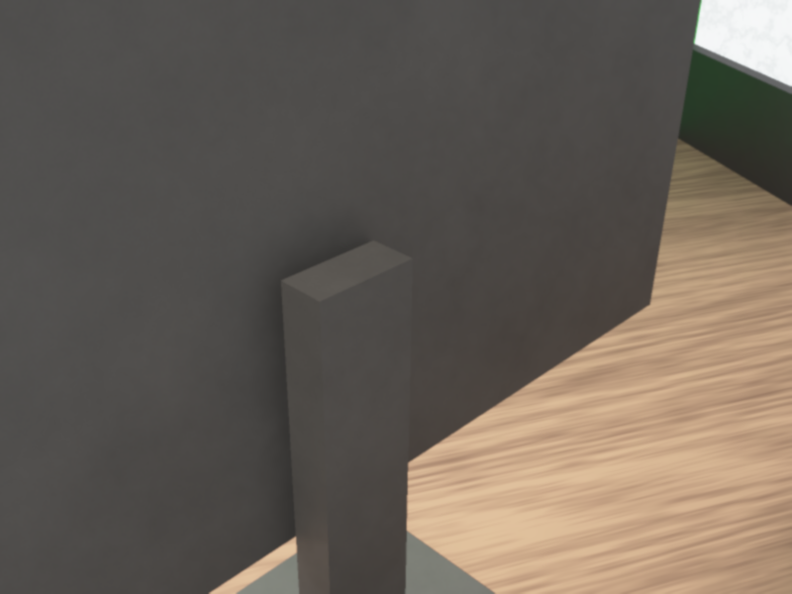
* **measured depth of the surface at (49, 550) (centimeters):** 37
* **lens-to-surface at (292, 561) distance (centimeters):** 63
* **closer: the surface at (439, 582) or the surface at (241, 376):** surface at (241, 376)
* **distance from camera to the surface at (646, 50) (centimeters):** 56
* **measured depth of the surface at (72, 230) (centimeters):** 33
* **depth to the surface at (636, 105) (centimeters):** 57
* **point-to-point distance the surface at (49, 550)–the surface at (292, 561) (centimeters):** 28
